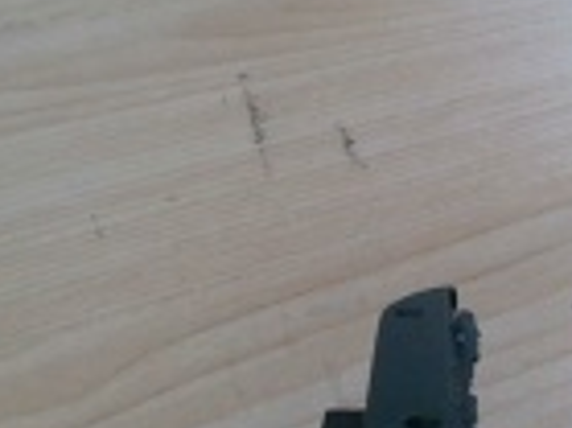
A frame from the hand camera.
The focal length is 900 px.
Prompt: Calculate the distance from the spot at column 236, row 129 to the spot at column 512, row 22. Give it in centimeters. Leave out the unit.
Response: 8.2

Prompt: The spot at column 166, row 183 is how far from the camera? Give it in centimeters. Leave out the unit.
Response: 22.9

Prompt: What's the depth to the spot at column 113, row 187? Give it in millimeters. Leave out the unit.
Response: 232

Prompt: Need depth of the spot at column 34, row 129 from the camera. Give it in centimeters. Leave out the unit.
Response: 25.3

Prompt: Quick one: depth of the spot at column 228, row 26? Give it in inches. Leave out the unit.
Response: 10.6

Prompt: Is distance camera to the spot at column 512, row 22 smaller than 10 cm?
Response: no

